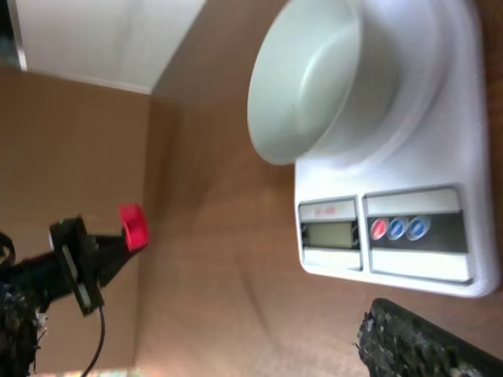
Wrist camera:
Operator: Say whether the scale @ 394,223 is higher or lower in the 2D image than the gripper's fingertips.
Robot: Higher.
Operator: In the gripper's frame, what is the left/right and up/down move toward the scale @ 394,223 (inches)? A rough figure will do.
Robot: 5 in to the right, then 2 in down.
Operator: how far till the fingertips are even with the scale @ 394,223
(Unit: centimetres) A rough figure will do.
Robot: Approximately 12 cm.
